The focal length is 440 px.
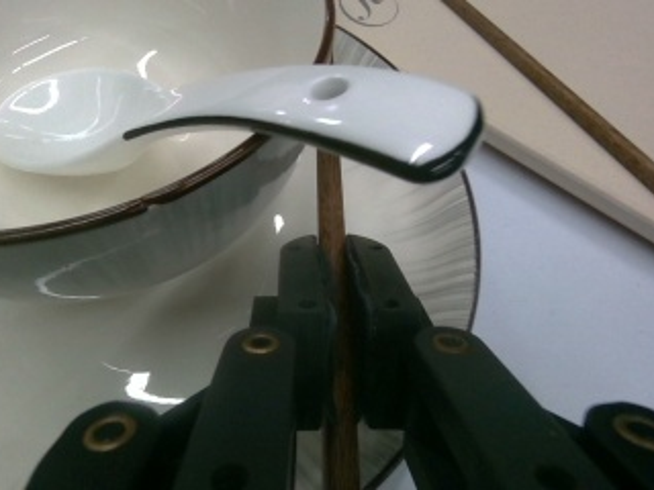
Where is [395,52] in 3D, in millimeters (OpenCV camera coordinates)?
(30, -86, 199)

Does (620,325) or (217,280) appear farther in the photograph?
(620,325)

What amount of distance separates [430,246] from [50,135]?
112 millimetres

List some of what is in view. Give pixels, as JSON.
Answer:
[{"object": "brown chopstick", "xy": [332, 254]}]

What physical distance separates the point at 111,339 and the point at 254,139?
3.13 inches

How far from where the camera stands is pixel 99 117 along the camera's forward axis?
0.121 meters

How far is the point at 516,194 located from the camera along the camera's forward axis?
0.568ft

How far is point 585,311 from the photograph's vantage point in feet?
0.506

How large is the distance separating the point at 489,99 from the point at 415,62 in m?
0.035

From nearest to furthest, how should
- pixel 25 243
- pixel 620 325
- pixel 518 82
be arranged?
pixel 25 243, pixel 620 325, pixel 518 82

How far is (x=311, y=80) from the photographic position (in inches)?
2.63

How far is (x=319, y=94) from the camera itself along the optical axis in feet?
0.210

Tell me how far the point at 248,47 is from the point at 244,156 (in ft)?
0.214

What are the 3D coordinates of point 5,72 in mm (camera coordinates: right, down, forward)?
(-92, -49, 117)

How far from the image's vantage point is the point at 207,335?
0.123m

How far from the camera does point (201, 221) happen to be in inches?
2.94

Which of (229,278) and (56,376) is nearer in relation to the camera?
(56,376)

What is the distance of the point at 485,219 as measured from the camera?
0.542 ft
